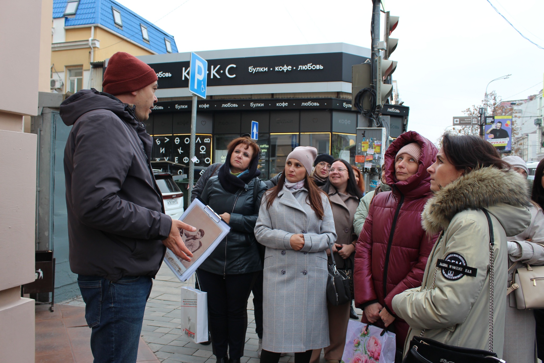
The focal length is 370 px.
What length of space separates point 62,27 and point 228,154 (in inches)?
891

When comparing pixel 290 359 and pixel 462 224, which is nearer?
pixel 462 224

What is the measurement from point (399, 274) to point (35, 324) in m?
3.98

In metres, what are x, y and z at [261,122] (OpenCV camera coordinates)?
(-0.51, -2.99, 18.67)

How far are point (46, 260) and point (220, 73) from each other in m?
16.1

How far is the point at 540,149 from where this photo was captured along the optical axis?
47469 mm

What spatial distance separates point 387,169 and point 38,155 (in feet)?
14.5

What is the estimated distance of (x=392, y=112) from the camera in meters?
18.2

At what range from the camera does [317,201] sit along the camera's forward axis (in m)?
3.29

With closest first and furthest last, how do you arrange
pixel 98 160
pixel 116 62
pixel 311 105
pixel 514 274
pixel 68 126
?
pixel 98 160 < pixel 116 62 < pixel 514 274 < pixel 68 126 < pixel 311 105

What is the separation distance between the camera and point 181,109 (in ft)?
63.8

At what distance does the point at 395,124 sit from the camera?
1852 centimetres

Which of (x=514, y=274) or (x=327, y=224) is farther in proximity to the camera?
(x=327, y=224)

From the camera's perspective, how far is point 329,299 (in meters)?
3.11

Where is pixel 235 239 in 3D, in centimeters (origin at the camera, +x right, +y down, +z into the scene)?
(-34, 53, 338)

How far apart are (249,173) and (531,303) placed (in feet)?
7.92

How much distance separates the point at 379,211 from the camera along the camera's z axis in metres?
2.89

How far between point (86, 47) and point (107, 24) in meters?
1.84

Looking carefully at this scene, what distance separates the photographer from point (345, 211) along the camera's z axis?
404 cm

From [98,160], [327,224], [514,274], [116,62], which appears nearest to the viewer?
[98,160]

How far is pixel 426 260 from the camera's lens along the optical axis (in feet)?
8.34

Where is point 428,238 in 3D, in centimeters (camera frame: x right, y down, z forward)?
(110, 40, 256)

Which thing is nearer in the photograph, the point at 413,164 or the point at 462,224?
the point at 462,224
